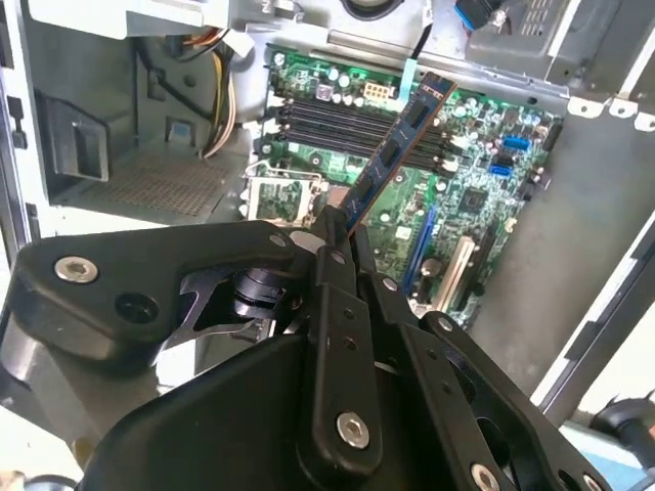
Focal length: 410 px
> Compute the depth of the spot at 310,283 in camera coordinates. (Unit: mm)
108mm.
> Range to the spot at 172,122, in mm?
348mm.
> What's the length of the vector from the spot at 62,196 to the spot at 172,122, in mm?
145mm.
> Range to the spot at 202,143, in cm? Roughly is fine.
36cm.
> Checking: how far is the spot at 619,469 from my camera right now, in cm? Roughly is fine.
51cm.
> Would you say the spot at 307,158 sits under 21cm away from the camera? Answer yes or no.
No.
